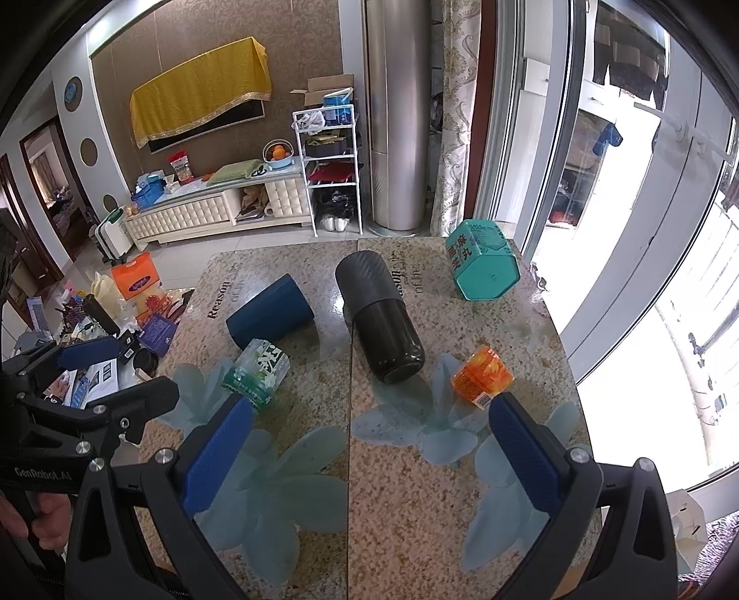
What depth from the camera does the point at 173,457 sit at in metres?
0.061

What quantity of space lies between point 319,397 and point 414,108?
4.765 feet

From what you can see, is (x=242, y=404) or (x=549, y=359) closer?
(x=242, y=404)

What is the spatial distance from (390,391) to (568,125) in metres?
1.004

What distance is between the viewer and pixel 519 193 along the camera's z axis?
56.25 inches

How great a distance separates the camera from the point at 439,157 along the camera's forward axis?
143.4 centimetres

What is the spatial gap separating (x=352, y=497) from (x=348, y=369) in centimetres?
15.9

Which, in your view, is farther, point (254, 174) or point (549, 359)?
point (254, 174)

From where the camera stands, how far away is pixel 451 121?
1110 mm

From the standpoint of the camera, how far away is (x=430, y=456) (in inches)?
10.84

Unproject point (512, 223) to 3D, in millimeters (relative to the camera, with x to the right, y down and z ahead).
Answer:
(919, -589, 1606)

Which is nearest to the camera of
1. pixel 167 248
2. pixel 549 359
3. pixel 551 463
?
pixel 551 463

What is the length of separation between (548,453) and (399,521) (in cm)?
23.7

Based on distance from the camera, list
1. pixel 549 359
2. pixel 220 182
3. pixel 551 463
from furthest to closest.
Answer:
pixel 220 182 → pixel 549 359 → pixel 551 463

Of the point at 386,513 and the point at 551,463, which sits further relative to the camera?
the point at 386,513

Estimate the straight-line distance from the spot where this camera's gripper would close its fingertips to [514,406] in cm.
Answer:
6.4

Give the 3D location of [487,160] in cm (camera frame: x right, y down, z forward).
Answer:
(63.6, -84.1, 128.5)

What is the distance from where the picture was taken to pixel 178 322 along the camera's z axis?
0.777 m

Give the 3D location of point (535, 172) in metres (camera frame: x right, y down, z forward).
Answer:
(0.612, -0.529, 0.831)

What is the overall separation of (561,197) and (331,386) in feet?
6.673

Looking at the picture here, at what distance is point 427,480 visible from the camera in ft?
0.847

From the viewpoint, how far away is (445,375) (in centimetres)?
33.8

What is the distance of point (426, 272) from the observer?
1.484 ft

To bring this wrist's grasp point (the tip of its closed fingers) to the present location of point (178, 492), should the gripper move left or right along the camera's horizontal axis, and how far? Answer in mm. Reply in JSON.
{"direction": "left", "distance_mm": 56}

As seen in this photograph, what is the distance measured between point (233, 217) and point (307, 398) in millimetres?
1918

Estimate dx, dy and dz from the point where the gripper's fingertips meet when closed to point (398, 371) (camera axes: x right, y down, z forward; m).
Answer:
(0.029, 0.028, 0.180)

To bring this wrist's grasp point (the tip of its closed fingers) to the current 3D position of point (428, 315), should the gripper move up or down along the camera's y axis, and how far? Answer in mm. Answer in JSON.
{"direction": "up", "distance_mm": 34}
